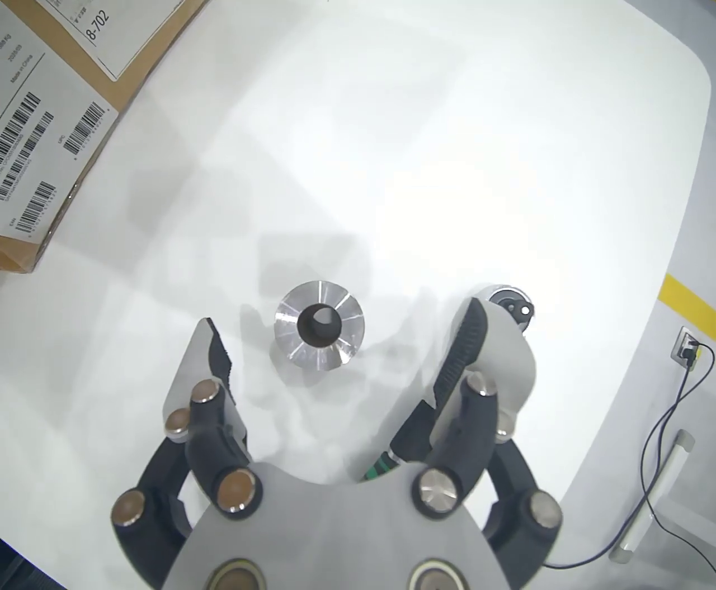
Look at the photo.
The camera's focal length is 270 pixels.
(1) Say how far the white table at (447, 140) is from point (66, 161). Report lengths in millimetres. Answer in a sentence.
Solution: Measured point to point, the white table at (447, 140) and point (66, 161) are 238 mm apart.
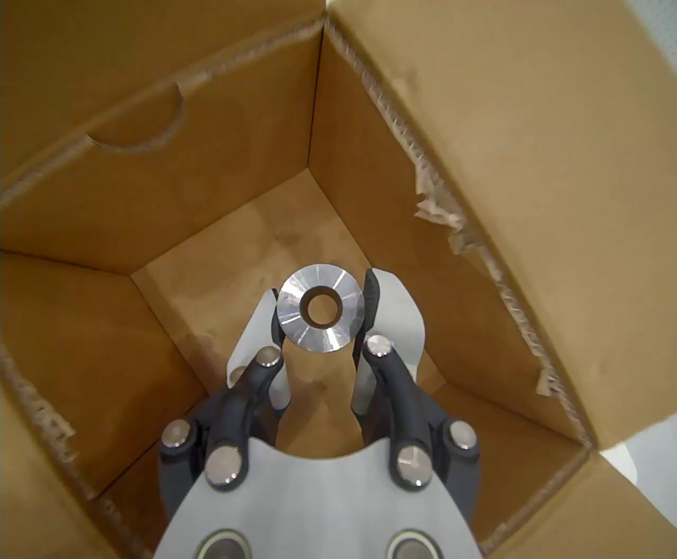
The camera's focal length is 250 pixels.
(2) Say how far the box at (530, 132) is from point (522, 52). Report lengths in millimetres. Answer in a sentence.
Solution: Measured point to point, the box at (530, 132) and point (522, 52) are 41 mm apart.
